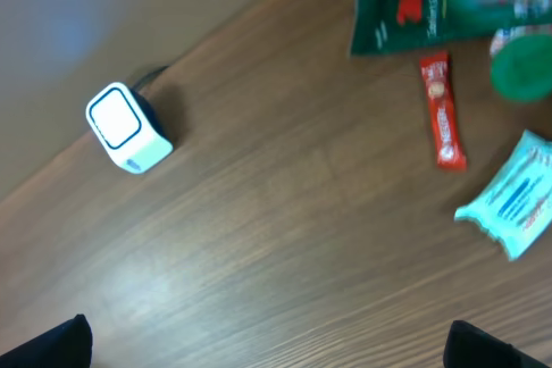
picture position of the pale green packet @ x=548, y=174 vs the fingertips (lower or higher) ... higher
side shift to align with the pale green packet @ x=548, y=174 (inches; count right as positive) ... 12
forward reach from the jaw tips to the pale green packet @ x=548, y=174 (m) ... 0.30
